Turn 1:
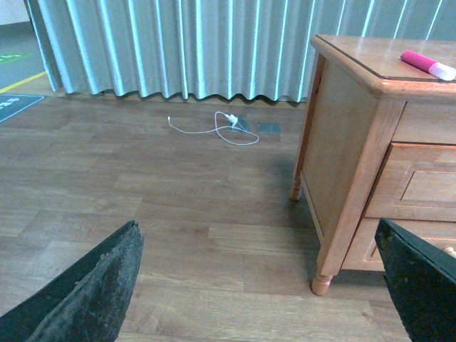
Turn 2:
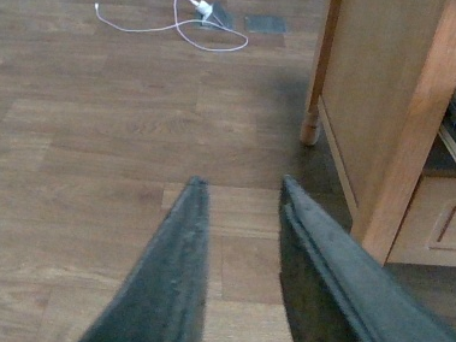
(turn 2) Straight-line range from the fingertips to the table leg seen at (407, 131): forty-three centimetres.
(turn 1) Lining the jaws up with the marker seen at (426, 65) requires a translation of twenty-seven centimetres right and zero centimetres up.
